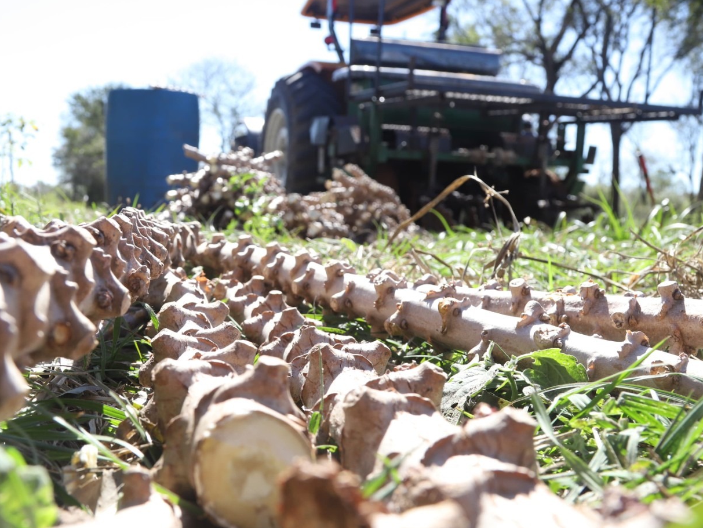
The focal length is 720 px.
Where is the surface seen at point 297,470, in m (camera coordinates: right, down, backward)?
(-0.05, 0.19, -0.65)

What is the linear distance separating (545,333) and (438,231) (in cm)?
576

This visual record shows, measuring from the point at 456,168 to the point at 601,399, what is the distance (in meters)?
7.01

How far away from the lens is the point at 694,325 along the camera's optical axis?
1.79m

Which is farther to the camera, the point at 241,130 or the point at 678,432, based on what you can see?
the point at 241,130

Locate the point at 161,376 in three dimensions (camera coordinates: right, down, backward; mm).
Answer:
(-319, 189, -1176)

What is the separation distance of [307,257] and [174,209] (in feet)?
9.95

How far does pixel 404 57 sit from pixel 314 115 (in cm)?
184

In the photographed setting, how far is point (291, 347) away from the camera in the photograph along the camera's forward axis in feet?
5.28

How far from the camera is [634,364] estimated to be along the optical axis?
1.55 m

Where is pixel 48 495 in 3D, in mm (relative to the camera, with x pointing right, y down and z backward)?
(-353, 270, -795)

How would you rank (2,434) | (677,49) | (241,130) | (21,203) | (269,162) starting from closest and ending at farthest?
1. (2,434)
2. (21,203)
3. (269,162)
4. (241,130)
5. (677,49)

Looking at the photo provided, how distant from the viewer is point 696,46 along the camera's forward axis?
2582 centimetres

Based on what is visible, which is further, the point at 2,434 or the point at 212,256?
the point at 212,256

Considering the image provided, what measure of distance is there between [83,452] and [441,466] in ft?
2.05

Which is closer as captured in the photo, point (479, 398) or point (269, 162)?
point (479, 398)

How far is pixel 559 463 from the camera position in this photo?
4.29 ft

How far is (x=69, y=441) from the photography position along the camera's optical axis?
136 cm

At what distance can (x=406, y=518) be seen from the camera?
2.21 ft

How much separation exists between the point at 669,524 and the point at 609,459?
25.2 inches

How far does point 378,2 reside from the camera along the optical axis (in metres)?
10.9

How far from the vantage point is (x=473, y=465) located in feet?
2.98

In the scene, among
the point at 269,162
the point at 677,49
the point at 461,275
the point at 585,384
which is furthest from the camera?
the point at 677,49
